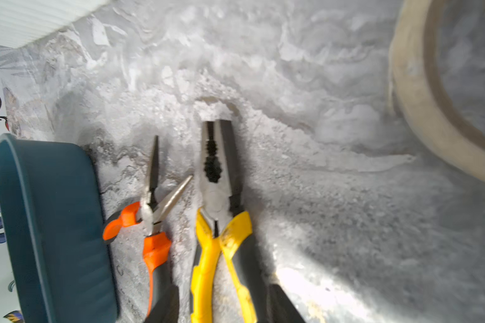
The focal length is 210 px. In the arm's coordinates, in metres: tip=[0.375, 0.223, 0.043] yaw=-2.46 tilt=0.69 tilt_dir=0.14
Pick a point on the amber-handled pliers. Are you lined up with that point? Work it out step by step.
Amber-handled pliers: at (223, 224)
Spot straight below the gripper: (249, 274)
Error right in the image: about -0.019 m
Error up in the image: about 0.022 m
Image right, in the arm's axes = (cos(yaw), sin(yaw)) = (cos(-2.46), sin(-2.46)) = (-0.777, -0.630)
Image up, in the arm's axes = (-sin(yaw), cos(yaw)) = (0.630, -0.777)
Move = error right * image right + error up * image up = -0.019 * (-0.777, -0.630) + 0.022 * (0.630, -0.777) = (0.029, -0.005) m
Target = tip + move = (0.375, 0.223) + (0.029, -0.005) = (0.404, 0.218) m
Length of the move = sqrt(0.029^2 + (-0.005)^2) = 0.029 m
Lined up (within 0.02 m)? 0.029 >= 0.02, so no
